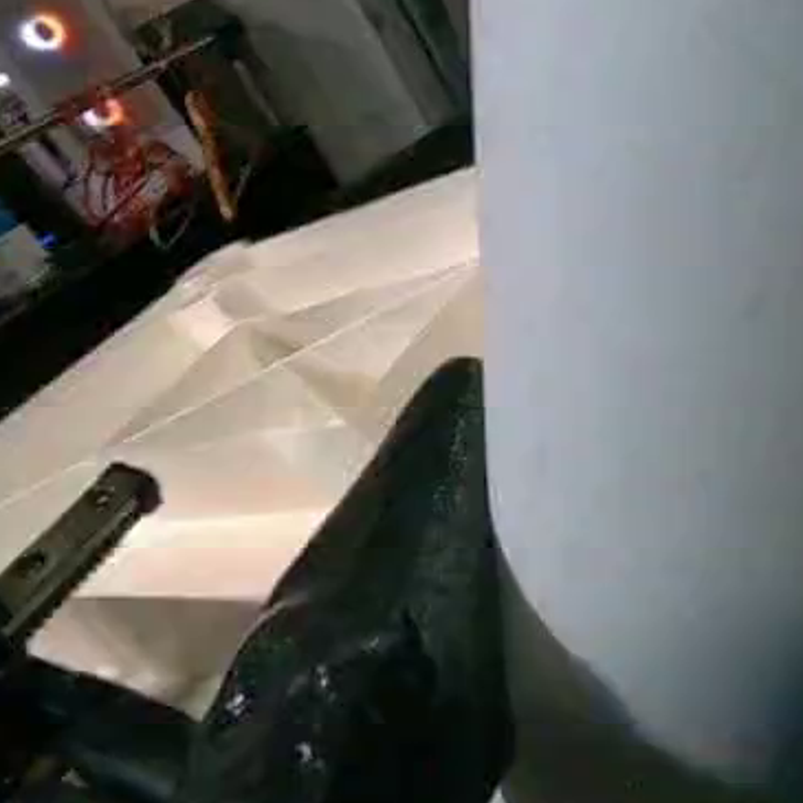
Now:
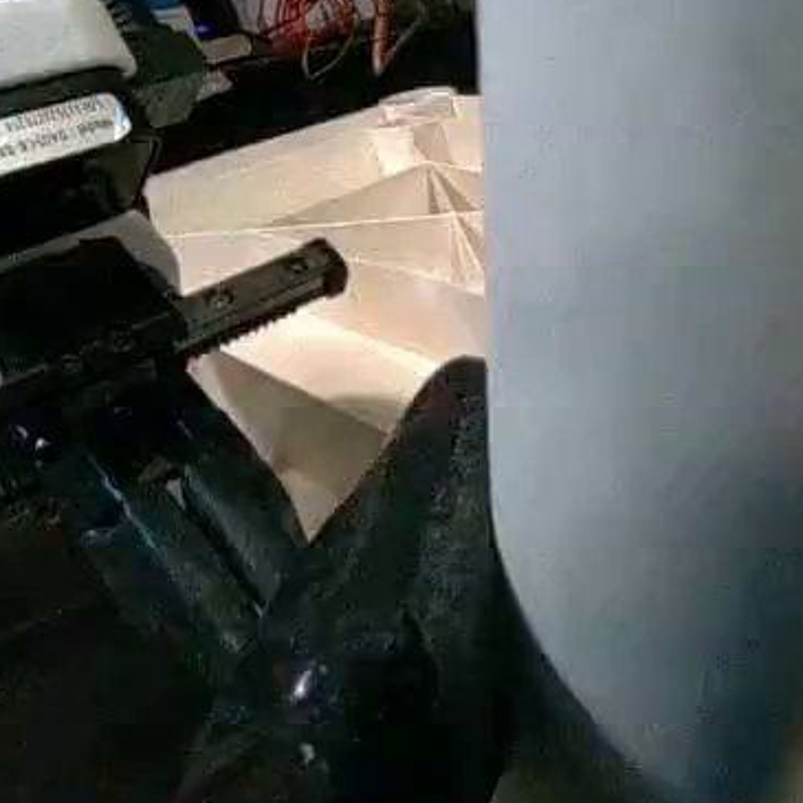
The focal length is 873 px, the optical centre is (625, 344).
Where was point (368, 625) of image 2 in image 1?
on the gripper
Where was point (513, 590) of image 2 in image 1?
on the gripper
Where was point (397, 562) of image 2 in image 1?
on the gripper
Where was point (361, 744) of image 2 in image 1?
on the gripper
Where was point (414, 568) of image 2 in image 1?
on the gripper
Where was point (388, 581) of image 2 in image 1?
on the gripper
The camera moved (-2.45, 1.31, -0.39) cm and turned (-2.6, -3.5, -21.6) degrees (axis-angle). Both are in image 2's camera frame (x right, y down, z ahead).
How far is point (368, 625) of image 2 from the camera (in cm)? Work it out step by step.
Same point in image 1: it moves with the camera, so can't triangulate
Estimated depth ≈ 5.9 cm
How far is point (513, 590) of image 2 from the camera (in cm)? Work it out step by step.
Same point in image 1: it moves with the camera, so can't triangulate
Estimated depth ≈ 7.1 cm
